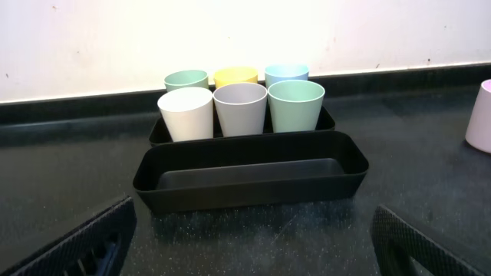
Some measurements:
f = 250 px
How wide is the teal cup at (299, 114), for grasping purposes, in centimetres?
Roughly 7.4 centimetres
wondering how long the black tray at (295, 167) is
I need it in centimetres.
Roughly 28.5 centimetres
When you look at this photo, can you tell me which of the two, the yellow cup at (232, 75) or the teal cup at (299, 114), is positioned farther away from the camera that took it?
The yellow cup
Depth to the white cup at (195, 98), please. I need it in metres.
Roughly 0.397 metres
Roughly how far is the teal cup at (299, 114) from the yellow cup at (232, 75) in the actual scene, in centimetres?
Roughly 16.4 centimetres
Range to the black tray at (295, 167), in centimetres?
Roughly 35.8 centimetres
